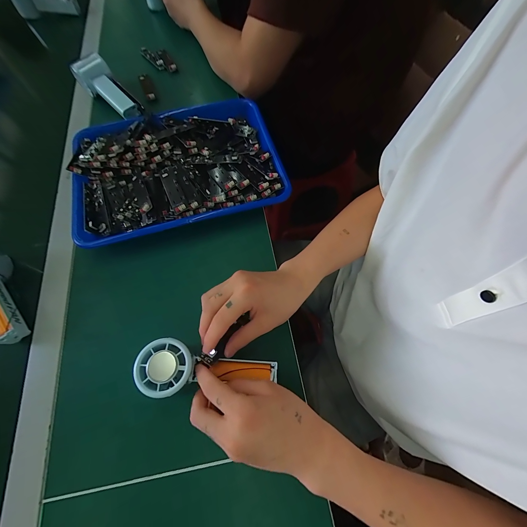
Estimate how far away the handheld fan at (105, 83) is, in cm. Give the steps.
Opposite edges: (80, 59), (131, 118)
Physical size: about 15.4 cm
Size in pixels = sqrt((131 - 80)^2 + (118 - 59)^2) = 78 px
Focal length: about 250 px
Distance from the camera = focal length * physical size / size in pixels = 250 * 15.4 / 78 = 49.4 cm
